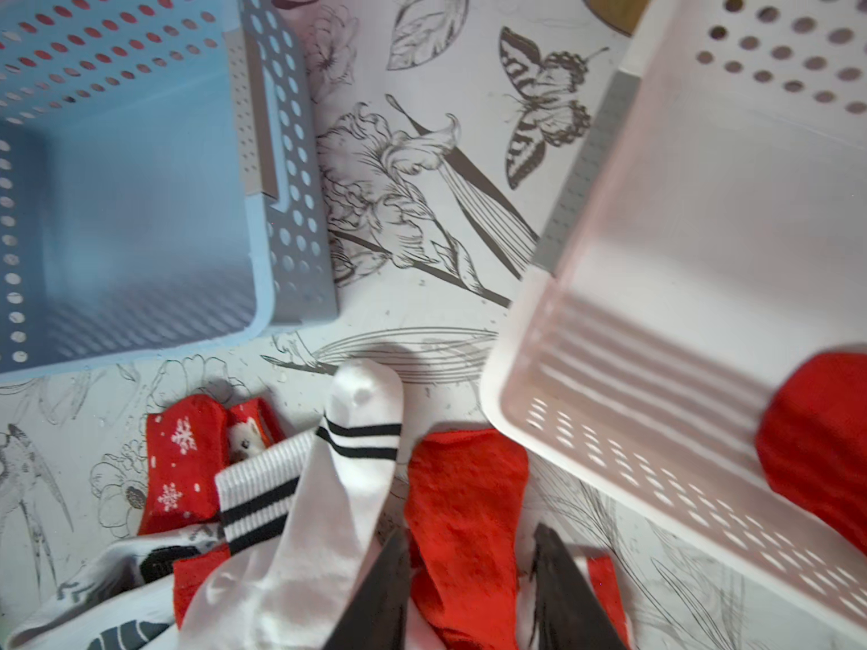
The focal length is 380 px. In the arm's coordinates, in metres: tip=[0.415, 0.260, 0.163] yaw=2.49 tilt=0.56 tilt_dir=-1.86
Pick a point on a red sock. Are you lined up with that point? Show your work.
Red sock: at (467, 468)
Where the gripper would land: (521, 441)
Error right in the picture ≈ -0.032 m
Error up in the picture ≈ -0.017 m
Picture right, in the arm's axes = (cos(yaw), sin(yaw)) = (cos(2.49), sin(2.49)) = (-0.795, 0.606)
Picture up, in the arm's axes = (-sin(yaw), cos(yaw)) = (-0.606, -0.795)
Move = error right * picture right + error up * picture up = -0.032 * (-0.795, 0.606) + (-0.017) * (-0.606, -0.795) = (0.036, -0.006) m
Target = tip + move = (0.415, 0.260) + (0.036, -0.006) = (0.451, 0.254) m
Distance to move = sqrt(0.036^2 + (-0.006)^2) = 0.036 m
Lined up (within 0.02 m)? 0.036 >= 0.02, so no
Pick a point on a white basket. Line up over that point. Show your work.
White basket: at (805, 212)
Where the gripper would land: (521, 441)
Error right in the picture ≈ 0.152 m
Error up in the picture ≈ 0.119 m
Picture right, in the arm's axes = (cos(yaw), sin(yaw)) = (cos(2.49), sin(2.49)) = (-0.795, 0.606)
Picture up, in the arm's axes = (-sin(yaw), cos(yaw)) = (-0.606, -0.795)
Move = error right * picture right + error up * picture up = 0.152 * (-0.795, 0.606) + 0.119 * (-0.606, -0.795) = (-0.193, -0.002) m
Target = tip + move = (0.415, 0.260) + (-0.193, -0.002) = (0.222, 0.258) m
Distance to move = sqrt((-0.193)^2 + (-0.002)^2) = 0.193 m
Lined up before the move (within 0.02 m)? 0.193 >= 0.02, so no
